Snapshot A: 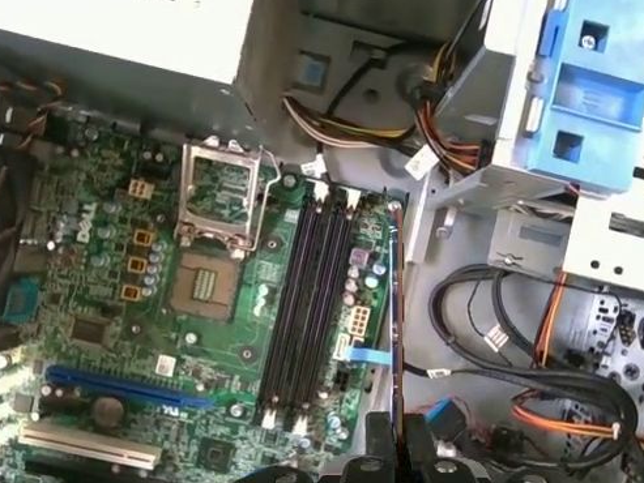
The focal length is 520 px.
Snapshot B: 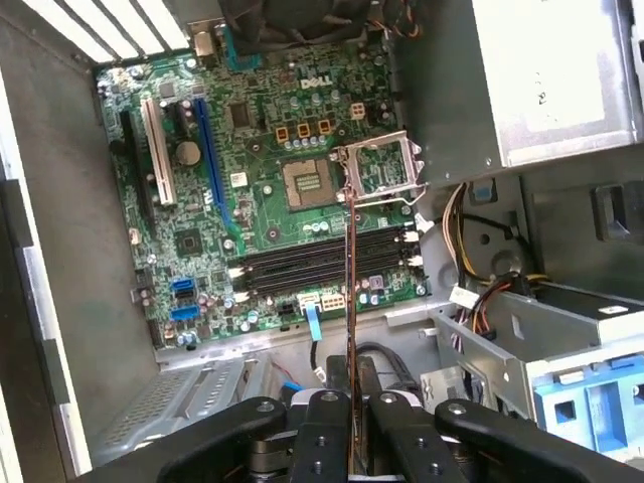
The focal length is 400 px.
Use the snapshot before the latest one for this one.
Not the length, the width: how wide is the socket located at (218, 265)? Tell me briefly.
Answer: The socket located at (218, 265): about 4.1 cm.
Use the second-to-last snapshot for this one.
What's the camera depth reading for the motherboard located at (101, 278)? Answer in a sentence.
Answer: It's 33.7 cm away.
